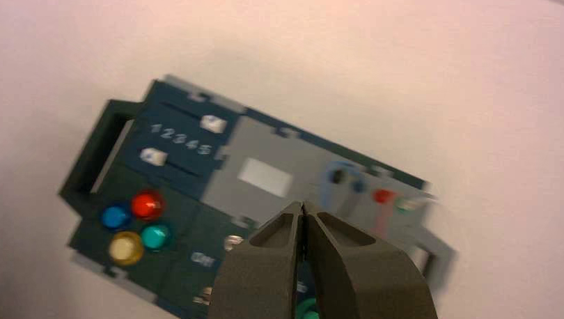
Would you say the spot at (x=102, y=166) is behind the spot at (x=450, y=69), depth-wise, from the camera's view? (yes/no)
No.
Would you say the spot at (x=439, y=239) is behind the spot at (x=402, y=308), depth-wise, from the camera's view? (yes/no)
Yes.
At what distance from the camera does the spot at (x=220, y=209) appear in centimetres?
Approximately 29.6 cm.
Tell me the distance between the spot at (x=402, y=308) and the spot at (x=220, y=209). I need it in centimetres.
Best guess: 24.4 cm.
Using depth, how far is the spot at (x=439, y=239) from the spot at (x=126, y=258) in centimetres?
Just about 29.9 cm.
